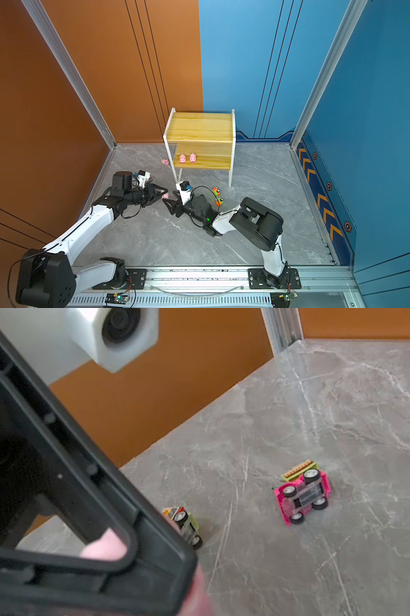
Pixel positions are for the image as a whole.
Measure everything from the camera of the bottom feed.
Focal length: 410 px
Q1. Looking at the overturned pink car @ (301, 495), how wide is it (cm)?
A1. 4.6 centimetres

